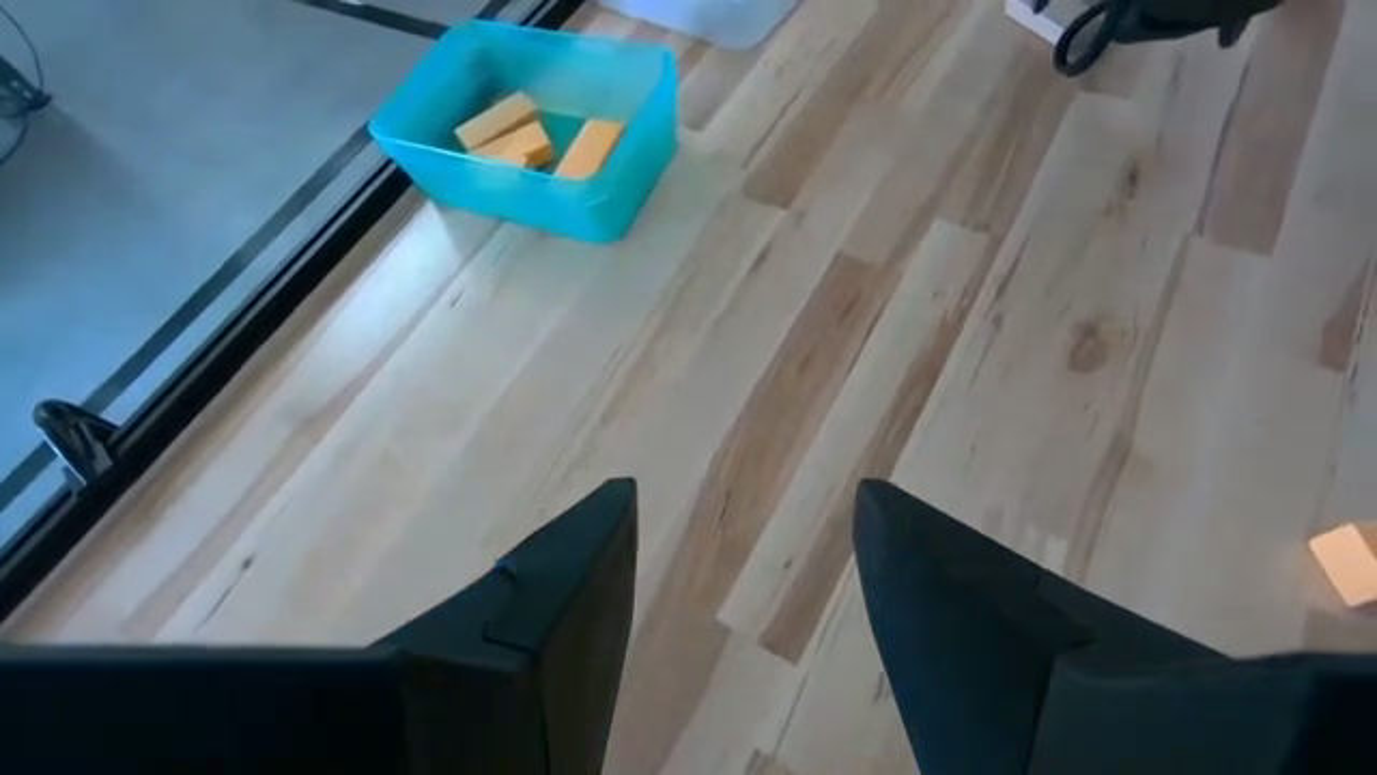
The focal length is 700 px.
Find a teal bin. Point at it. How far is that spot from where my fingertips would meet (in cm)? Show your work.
Where the fingertips would meet: pixel (758, 516), depth ≈ 11.0 cm
Teal bin: pixel (590, 76), depth ≈ 50.5 cm
Forward = object depth - fingertip depth = 50.5 - 11.0 = 39.5 cm
Right of the fingertips ≈ -8.5 cm
Down from the fingertips ≈ -25.0 cm
Distance = sqrt(forward^2 + right^2 + down^2) = sqrt(39.5^2 + (-8.5)^2 + (-25.0)^2) = 47.5 cm
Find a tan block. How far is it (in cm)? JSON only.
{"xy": [1341, 547], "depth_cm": 29.6}
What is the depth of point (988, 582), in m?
0.07
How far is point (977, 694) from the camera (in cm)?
7.2
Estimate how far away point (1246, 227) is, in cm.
39.7
